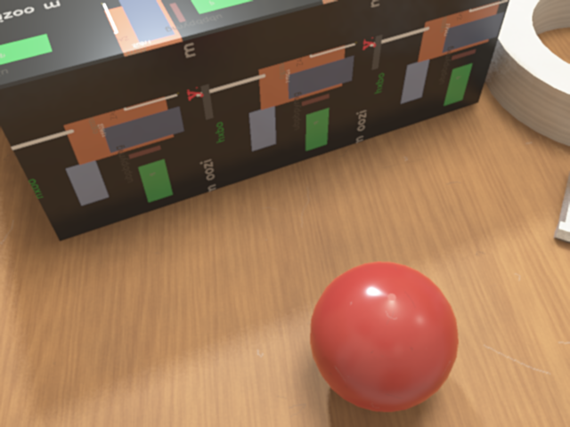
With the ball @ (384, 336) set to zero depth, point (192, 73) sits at 3.9 cm.
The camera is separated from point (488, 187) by 24.1 cm.
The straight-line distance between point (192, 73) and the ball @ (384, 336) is 10.3 cm.
